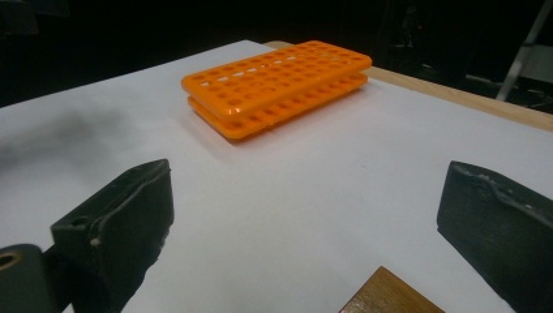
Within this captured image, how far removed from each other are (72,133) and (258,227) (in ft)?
0.941

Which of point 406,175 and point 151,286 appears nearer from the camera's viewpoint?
point 151,286

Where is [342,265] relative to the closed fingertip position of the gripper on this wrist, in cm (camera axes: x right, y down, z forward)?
(3.9, 7.2, 9.1)

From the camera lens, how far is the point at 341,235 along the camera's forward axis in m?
0.223

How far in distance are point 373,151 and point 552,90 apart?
1.938 meters

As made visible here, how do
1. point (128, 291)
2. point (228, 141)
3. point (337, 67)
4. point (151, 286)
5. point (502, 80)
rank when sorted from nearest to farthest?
point (128, 291)
point (151, 286)
point (228, 141)
point (337, 67)
point (502, 80)

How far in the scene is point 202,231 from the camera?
0.756ft

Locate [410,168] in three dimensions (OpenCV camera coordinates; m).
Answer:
(0.135, 0.013, 0.284)

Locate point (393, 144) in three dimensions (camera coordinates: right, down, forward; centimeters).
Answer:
(13.2, -1.3, 31.8)

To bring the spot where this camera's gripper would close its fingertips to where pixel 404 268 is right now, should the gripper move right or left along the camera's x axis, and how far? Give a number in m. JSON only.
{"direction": "right", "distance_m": 0.083}

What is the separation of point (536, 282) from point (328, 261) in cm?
15.5

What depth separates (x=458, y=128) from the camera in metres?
0.338

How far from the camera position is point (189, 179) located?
28.1 centimetres

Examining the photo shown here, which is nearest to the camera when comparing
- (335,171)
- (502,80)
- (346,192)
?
(346,192)

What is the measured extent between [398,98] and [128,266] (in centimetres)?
41.1

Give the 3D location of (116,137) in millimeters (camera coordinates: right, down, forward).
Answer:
(-195, -23, 346)

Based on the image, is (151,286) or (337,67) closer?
(151,286)

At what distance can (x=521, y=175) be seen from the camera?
0.887ft

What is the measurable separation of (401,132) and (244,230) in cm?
22.0

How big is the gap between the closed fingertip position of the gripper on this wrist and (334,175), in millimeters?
175

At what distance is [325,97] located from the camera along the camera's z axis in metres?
0.374

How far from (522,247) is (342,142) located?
263 millimetres

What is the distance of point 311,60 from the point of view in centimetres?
40.2

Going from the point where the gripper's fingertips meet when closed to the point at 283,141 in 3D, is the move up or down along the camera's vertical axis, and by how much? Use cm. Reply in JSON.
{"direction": "up", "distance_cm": 2.3}

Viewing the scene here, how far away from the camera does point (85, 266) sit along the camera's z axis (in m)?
0.057

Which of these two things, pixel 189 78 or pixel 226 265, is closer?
pixel 226 265

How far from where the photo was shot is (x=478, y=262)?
0.073 m
